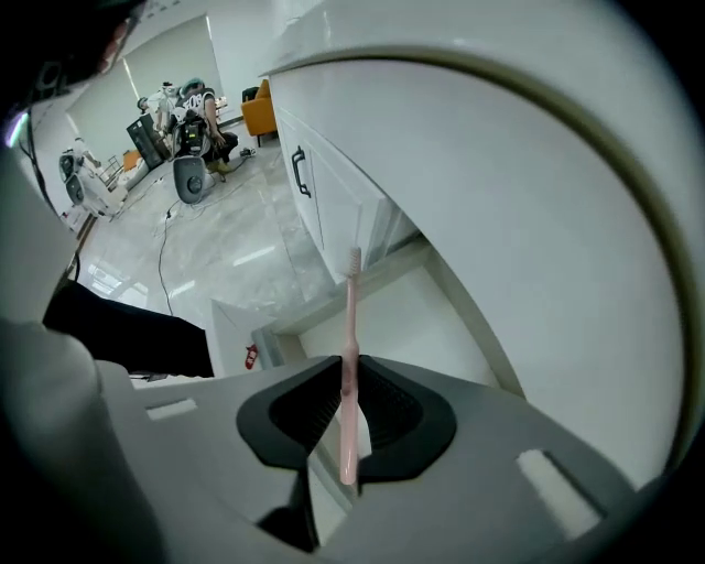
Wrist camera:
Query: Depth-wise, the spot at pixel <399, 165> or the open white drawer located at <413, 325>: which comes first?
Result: The spot at pixel <399, 165> is closest.
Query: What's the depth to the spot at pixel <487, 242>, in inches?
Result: The spot at pixel <487, 242> sits about 2.9 in away.
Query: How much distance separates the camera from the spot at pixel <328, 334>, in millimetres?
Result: Around 216 mm.
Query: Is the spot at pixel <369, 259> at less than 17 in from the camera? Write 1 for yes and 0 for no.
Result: 1
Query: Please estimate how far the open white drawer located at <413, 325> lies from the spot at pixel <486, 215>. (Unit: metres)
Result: roughly 0.176 m
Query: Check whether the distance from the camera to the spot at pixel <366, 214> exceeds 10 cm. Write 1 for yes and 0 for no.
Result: 1
